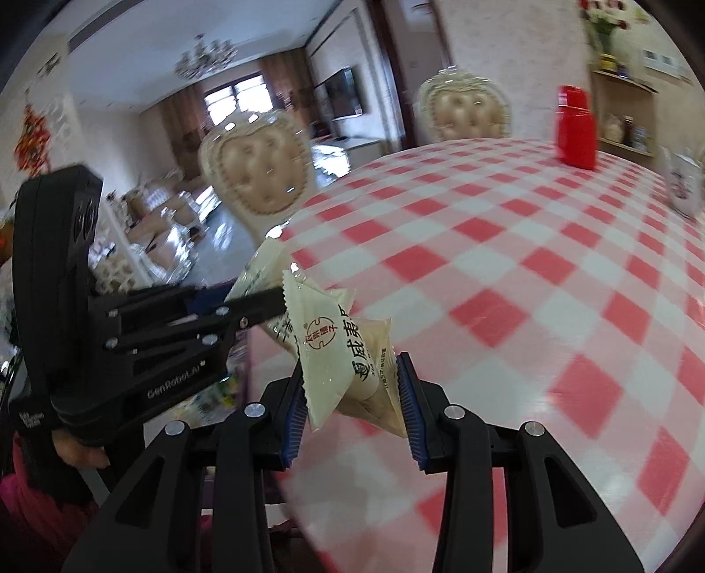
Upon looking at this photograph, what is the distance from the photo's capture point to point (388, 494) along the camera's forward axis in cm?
12.9

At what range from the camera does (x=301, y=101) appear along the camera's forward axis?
13.848 ft

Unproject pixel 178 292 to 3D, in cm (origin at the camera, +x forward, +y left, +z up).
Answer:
(15.0, 11.3, 0.0)

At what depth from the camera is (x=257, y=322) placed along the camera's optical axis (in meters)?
0.14

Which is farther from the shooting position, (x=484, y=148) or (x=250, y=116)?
(x=250, y=116)

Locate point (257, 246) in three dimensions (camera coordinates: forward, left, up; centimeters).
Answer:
(109.3, 41.0, 19.9)

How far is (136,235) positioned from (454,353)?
2.91 meters

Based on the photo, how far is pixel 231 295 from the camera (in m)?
0.17

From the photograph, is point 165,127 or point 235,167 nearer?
point 235,167

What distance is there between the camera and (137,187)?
8.499ft

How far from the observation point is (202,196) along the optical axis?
3339 millimetres

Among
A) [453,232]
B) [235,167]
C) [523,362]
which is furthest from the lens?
[235,167]

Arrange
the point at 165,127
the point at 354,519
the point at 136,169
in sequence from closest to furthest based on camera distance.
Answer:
the point at 354,519 → the point at 136,169 → the point at 165,127

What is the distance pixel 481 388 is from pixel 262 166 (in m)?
1.13

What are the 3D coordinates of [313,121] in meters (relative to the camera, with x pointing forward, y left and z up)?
(4.477, 0.778, 3.329)

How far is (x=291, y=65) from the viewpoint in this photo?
12.212 ft

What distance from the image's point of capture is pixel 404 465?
142 mm

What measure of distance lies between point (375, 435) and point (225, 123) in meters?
1.23

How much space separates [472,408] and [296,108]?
5615mm

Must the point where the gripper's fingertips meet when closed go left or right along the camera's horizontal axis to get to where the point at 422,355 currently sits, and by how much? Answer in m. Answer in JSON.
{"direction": "right", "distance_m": 0.053}

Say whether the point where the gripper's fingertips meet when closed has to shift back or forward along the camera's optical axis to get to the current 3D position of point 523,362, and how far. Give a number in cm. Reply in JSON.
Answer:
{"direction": "forward", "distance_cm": 4.5}

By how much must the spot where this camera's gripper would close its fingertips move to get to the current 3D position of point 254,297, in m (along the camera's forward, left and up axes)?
(0.019, 0.058, 0.034)

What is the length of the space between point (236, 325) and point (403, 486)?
0.439 ft

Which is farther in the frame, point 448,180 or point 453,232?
point 448,180

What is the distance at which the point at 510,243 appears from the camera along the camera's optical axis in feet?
0.96

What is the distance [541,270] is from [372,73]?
3108 mm

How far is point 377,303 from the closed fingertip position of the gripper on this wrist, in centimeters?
13.9
